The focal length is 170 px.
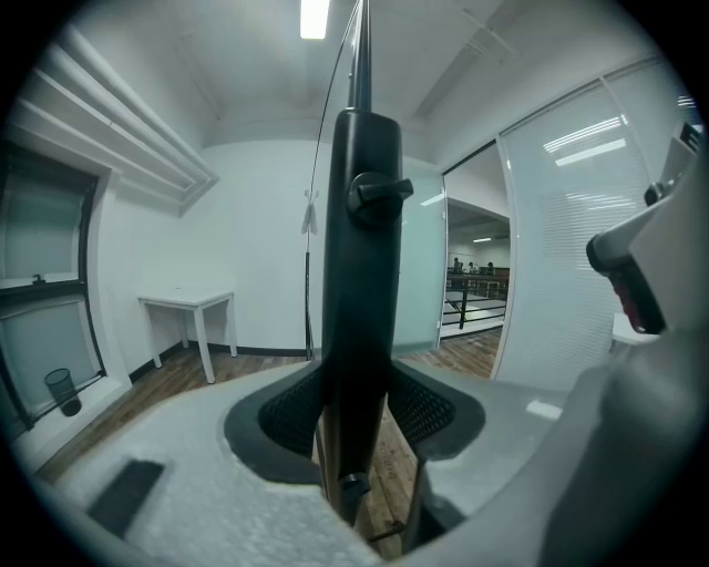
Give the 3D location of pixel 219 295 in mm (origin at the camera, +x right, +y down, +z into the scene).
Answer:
(-1319, 137, 1365)

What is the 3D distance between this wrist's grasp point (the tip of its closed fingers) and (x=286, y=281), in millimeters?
1759

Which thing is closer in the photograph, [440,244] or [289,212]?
[289,212]

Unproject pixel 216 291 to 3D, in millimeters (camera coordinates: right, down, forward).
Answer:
(-1486, 115, 1488)

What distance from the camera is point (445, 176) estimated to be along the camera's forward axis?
83.13 inches

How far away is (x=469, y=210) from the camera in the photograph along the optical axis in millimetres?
2555

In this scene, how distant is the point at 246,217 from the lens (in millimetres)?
1565

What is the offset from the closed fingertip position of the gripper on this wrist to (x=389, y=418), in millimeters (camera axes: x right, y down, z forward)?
(236, 938, 887)

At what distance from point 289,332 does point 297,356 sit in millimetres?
305

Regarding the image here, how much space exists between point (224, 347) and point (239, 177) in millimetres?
1989

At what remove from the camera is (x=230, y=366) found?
1.423 m

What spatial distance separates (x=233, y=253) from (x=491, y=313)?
4316 mm

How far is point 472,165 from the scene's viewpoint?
2.159 metres

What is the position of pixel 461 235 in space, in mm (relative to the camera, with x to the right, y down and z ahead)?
(1845, -800, 2581)

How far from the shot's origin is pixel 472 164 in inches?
84.74

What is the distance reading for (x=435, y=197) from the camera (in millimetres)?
1876

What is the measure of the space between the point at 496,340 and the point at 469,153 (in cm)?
267.5

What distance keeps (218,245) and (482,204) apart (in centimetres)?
385.0

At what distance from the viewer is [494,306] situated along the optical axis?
9.042ft

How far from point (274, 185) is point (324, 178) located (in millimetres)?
556

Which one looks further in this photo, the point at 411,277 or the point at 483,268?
the point at 483,268

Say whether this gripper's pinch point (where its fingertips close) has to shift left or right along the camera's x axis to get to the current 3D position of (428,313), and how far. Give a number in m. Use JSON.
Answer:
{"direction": "right", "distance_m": 0.901}

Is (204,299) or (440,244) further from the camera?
(440,244)

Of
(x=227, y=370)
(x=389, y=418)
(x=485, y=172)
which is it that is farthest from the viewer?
(x=485, y=172)

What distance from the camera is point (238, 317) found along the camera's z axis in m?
1.640

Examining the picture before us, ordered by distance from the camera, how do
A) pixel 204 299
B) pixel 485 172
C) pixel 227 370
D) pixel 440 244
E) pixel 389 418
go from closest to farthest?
pixel 389 418, pixel 204 299, pixel 227 370, pixel 440 244, pixel 485 172

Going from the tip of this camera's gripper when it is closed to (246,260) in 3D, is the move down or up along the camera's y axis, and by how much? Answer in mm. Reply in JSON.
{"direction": "up", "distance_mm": 272}
